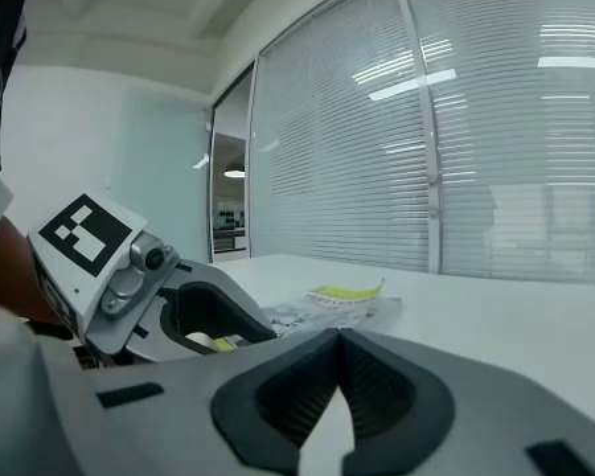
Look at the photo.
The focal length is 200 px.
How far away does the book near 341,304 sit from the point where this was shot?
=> It's roughly 0.329 meters from the lens.
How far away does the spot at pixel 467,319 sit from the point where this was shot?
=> It's roughly 0.249 meters from the lens.
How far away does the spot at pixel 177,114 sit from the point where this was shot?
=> It's roughly 1.561 meters from the lens.
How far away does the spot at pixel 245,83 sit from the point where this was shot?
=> It's roughly 1.400 meters from the lens.
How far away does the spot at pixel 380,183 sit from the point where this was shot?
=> It's roughly 0.629 meters from the lens.
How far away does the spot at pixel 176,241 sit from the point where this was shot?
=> It's roughly 1.709 meters from the lens.
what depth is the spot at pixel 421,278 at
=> Somewhere near 0.490 meters.
